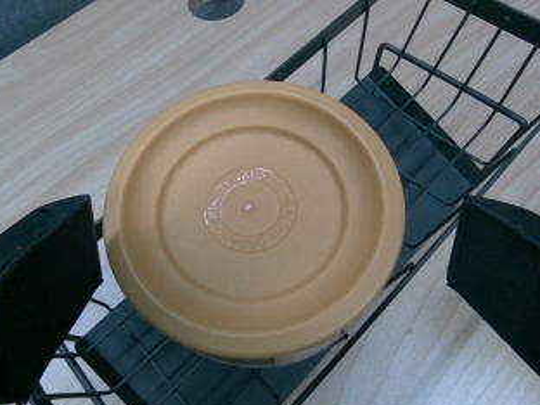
Prompt: I need the width of the orange lid. (Unit: cm)
Response: 7.6

Prompt: Give me the depth of the orange lid. (Unit: cm)
Response: 10.4

